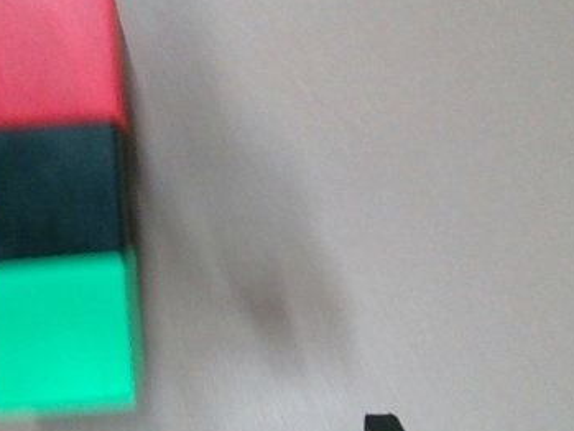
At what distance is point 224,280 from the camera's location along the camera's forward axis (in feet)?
0.641

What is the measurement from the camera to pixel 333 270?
20.1 centimetres

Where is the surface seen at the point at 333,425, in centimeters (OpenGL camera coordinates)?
(1.4, -6.5, -20.3)

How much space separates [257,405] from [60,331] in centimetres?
7.5

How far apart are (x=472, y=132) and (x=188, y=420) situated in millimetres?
127

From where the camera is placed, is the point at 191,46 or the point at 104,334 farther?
the point at 191,46

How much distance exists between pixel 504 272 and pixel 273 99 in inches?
3.61

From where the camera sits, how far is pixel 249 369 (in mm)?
198

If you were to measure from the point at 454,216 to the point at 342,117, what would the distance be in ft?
0.156

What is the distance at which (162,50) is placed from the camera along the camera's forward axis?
7.50 inches

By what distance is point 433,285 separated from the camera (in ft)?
0.680

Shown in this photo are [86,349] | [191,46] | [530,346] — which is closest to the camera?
[86,349]

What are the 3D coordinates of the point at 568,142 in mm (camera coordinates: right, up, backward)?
(90, 24, -214)

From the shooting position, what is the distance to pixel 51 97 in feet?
0.482

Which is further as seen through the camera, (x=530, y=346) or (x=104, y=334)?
(x=530, y=346)

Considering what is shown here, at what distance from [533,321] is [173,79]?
0.452 feet

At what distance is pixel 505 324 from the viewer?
8.34 inches

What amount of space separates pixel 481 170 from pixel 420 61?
4.0cm

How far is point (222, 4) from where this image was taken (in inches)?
7.62

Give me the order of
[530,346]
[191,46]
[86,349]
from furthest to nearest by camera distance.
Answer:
[530,346], [191,46], [86,349]

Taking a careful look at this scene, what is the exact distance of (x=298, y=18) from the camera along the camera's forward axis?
0.198 meters

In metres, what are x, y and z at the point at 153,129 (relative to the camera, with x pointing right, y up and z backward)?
(-0.041, 0.026, -0.191)

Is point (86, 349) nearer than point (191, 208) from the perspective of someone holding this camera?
Yes
